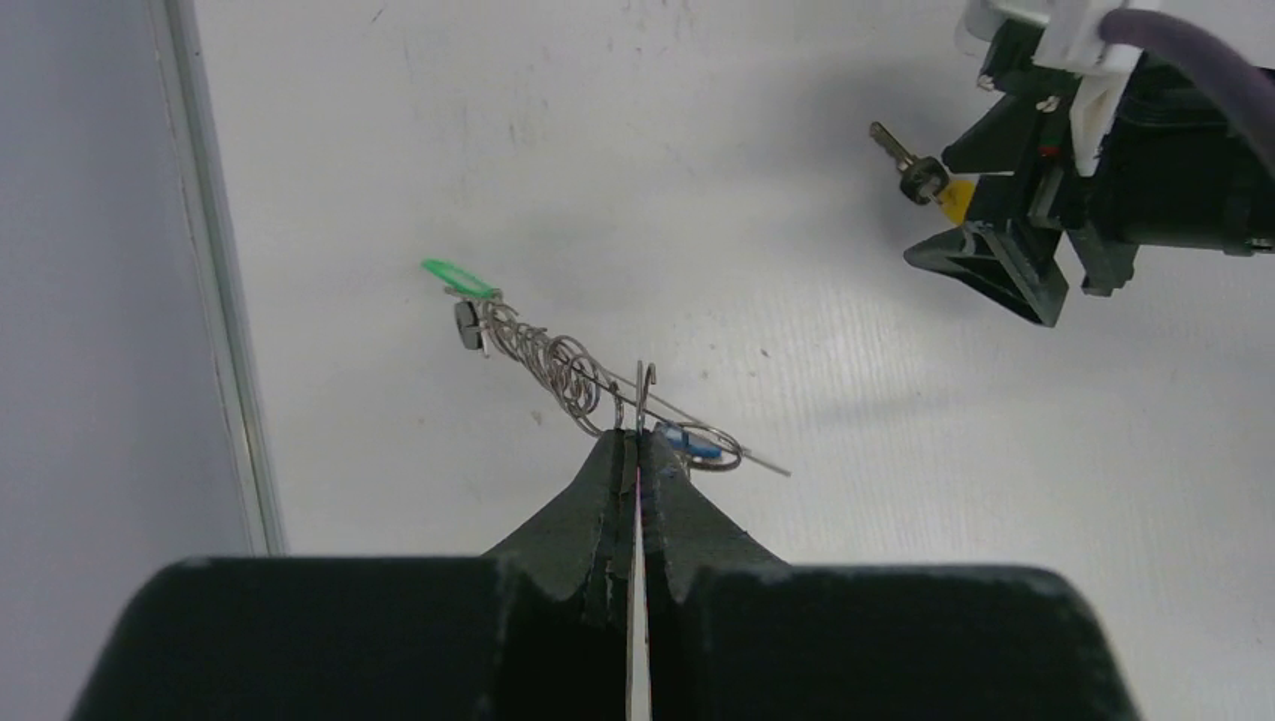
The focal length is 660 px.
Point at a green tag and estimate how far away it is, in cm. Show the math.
Position in the image: (462, 281)
Edge pixels: (426, 259), (489, 297)
Apparent span = sqrt((489 - 426)^2 + (297 - 259)^2) = 74 px
True span ≈ 4.3 cm
Depth = focal length * true span / apparent span = 660 * 4.3 / 74 = 38.4 cm
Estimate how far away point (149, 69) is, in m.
0.38
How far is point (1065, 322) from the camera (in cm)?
36.2
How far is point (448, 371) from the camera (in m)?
0.38
